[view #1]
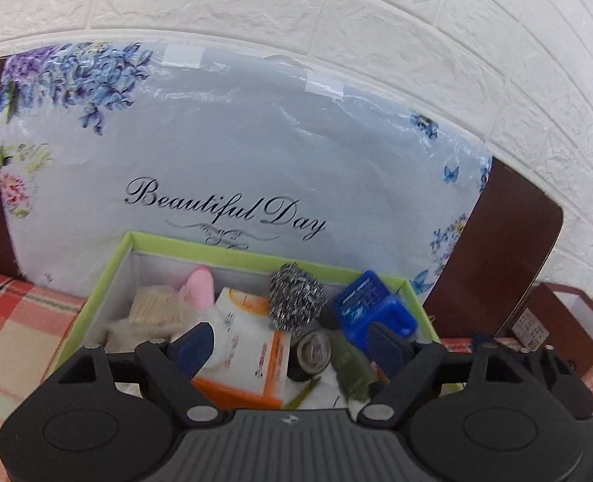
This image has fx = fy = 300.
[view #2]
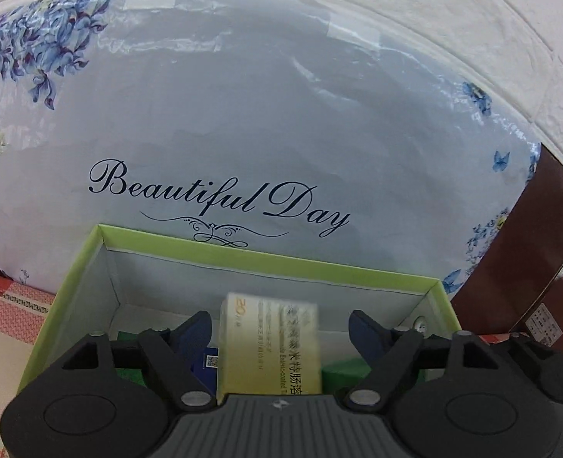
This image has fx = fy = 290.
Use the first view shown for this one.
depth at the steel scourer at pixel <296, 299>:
21.8 centimeters.
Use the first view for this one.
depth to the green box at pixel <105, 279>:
18.7 centimeters.
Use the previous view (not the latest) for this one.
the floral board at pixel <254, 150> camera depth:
21.8 centimeters.
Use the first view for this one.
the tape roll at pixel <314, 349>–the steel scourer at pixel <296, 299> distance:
4.4 centimeters.
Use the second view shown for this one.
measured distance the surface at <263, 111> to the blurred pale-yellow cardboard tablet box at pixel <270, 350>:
11.8 centimeters.
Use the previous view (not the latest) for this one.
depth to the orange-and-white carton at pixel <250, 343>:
20.0 centimeters.
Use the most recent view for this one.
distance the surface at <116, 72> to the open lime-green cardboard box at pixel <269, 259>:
15.4 centimeters.
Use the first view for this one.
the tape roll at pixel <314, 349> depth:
22.1 centimeters.
